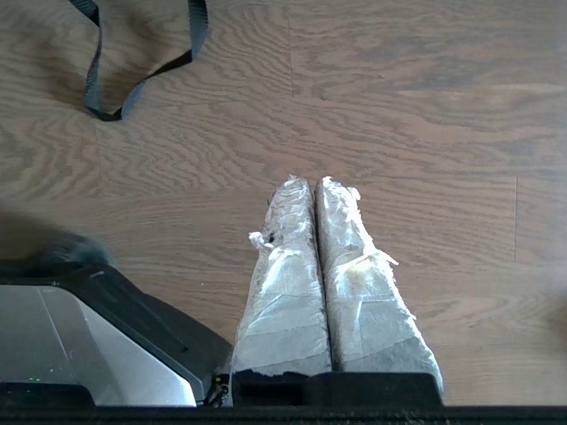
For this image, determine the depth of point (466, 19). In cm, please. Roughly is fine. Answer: 53
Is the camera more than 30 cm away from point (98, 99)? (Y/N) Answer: Y.
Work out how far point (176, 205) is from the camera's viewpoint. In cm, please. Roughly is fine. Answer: 58
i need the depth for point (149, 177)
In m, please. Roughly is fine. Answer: 0.58
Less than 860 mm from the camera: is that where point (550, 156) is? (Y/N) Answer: Y.
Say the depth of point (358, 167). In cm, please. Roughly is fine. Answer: 56
